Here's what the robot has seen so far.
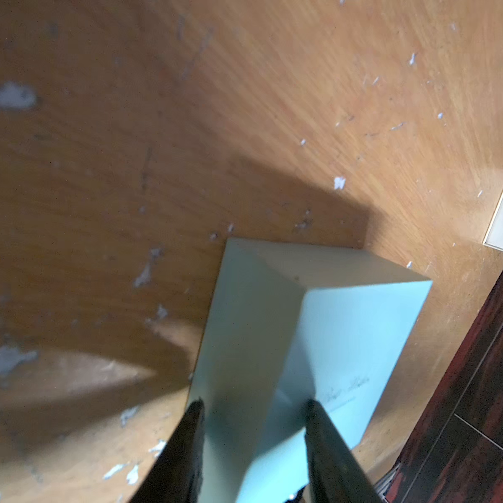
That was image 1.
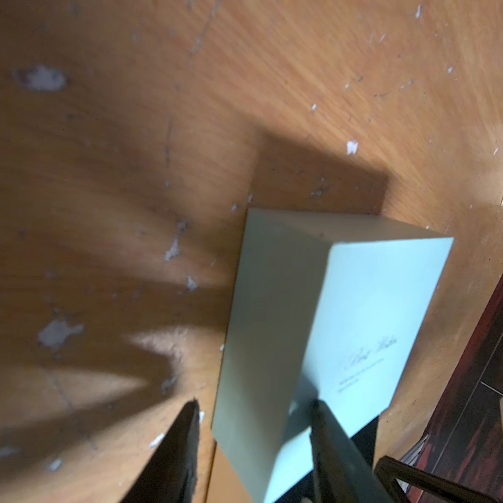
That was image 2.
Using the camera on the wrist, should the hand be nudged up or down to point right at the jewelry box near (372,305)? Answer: Up.
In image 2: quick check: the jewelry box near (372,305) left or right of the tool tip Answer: For the jewelry box near (372,305), it's right.
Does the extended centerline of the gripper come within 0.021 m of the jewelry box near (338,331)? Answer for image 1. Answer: No
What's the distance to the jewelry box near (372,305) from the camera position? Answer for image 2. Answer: Maybe 0.093 m.
